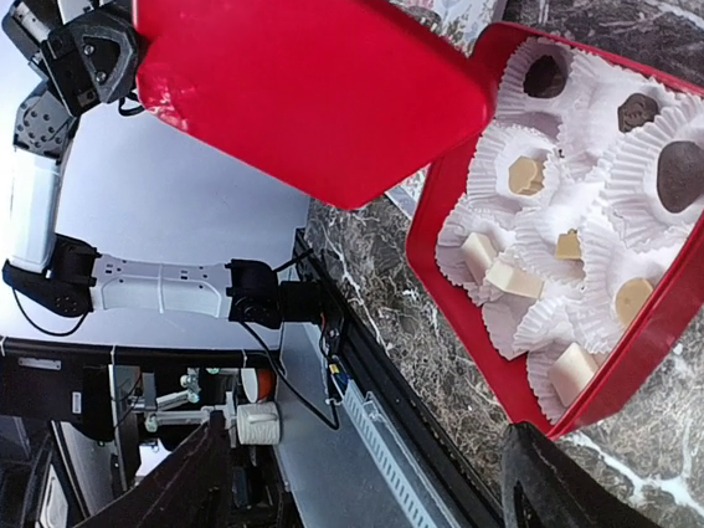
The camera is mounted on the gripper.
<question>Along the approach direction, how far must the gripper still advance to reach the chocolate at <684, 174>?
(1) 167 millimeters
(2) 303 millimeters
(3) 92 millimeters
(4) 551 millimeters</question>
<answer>(3) 92 millimeters</answer>
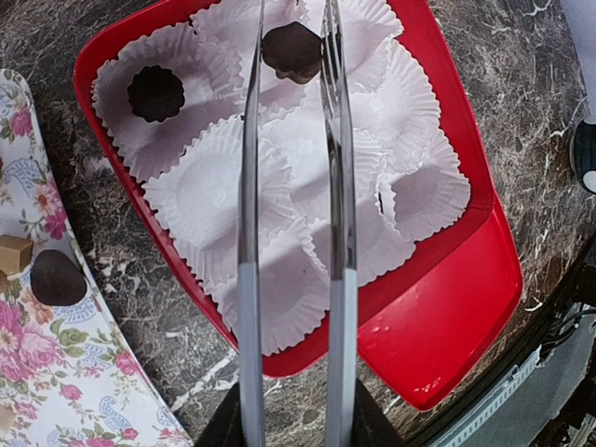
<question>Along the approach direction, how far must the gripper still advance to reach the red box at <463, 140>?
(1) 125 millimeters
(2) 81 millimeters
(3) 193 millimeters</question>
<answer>(1) 125 millimeters</answer>
